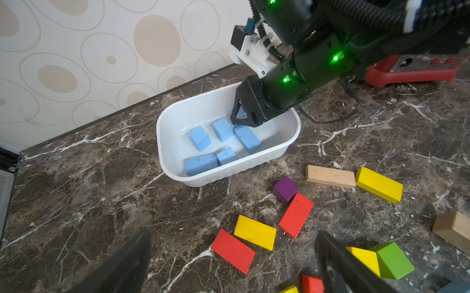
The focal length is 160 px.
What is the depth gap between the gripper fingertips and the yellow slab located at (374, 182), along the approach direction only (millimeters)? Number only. 152
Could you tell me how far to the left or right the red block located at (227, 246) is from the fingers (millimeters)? left: 8
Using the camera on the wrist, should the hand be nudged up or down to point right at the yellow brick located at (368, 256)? down
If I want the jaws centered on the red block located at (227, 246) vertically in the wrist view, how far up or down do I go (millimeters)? down: 144
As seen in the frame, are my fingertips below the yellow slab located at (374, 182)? yes
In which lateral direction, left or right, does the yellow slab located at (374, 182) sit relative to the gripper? right
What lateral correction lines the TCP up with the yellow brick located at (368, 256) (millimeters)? right: 172
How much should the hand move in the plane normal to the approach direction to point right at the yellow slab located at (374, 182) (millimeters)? right: 232, then down: 84
